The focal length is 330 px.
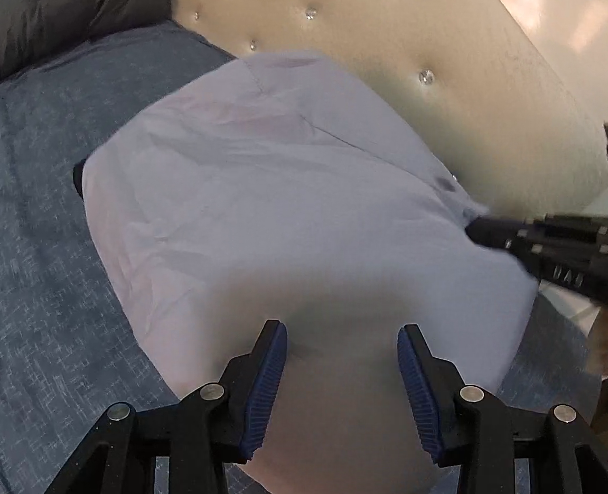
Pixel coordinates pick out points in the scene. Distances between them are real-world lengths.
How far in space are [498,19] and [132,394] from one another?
48.2 cm

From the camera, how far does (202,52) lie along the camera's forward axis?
0.492 meters

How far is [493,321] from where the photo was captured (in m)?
0.140

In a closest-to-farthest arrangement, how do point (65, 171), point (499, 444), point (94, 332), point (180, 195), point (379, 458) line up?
point (499, 444)
point (379, 458)
point (180, 195)
point (94, 332)
point (65, 171)

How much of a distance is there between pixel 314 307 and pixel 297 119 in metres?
0.152

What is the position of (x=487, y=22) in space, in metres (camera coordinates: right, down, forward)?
(0.183, -0.235, 0.241)

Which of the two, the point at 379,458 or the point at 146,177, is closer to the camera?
the point at 379,458

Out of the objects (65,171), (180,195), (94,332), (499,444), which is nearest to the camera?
(499,444)

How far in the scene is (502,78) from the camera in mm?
266

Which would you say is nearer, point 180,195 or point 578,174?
point 180,195

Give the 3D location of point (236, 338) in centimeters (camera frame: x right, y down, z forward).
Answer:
(-3.0, 3.9, 13.6)

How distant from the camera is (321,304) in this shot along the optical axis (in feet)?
0.470

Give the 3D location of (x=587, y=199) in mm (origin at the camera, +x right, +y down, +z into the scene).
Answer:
(315, -54, 264)

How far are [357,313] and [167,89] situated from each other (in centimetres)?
45.4

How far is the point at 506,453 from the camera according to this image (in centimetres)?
4.8

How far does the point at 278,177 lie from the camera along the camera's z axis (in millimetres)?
195

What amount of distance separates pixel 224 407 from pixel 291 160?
6.39 inches

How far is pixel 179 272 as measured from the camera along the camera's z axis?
0.158 m

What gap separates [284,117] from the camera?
0.233 meters

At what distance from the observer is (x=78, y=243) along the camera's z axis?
274mm

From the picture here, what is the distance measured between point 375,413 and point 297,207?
0.111 m

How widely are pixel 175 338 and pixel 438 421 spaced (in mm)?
119

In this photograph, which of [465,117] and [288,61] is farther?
[465,117]
